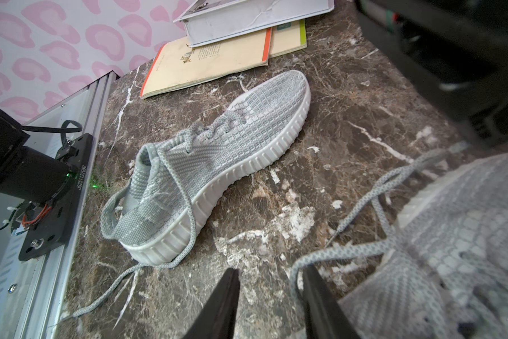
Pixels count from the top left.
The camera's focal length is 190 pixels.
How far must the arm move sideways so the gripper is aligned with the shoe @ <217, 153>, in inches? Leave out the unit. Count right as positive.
-2.0
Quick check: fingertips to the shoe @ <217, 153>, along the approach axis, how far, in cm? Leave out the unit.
10.9
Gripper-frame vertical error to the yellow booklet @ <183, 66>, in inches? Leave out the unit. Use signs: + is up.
3.6
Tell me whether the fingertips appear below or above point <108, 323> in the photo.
above
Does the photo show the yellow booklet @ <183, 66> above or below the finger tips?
above
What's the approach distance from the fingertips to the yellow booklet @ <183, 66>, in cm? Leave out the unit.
33.5
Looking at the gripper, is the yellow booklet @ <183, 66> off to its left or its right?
left
